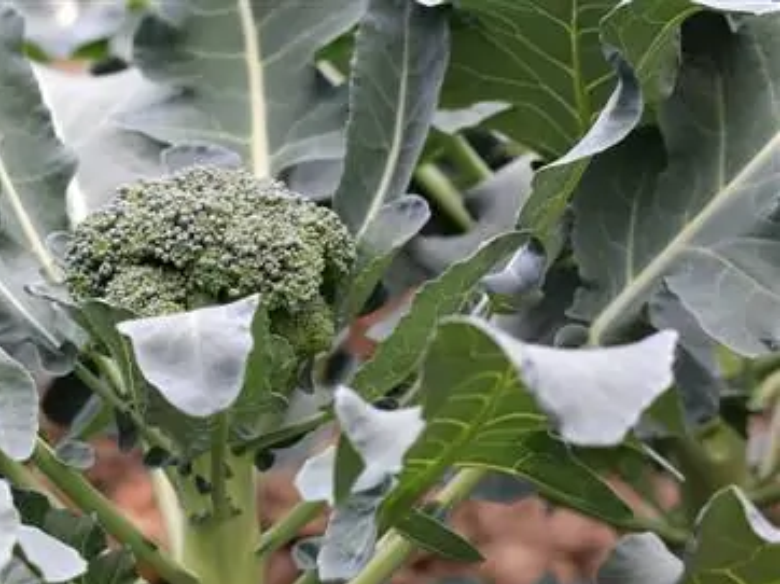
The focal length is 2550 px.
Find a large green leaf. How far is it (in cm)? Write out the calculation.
Position in the image: (526, 410)
Opposite edges: (425, 427), (669, 384)
Span in pixels = √((669 - 425)² + (427 - 384)²) = 248 px
Real span ≈ 9.2 cm
Depth = focal length × real span / span in pixels = 2550 × 9.2 / 248 = 94.6 cm
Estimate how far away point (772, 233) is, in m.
1.18
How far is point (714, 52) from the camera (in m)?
1.21
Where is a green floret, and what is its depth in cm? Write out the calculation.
Position in the image: (216, 251)
Opposite edges: (72, 238), (352, 263)
Span in pixels = √((352 - 72)² + (263 - 238)²) = 281 px
Real span ≈ 12.8 cm
Depth = focal length × real span / span in pixels = 2550 × 12.8 / 281 = 116.2 cm
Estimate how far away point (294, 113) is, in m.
1.33
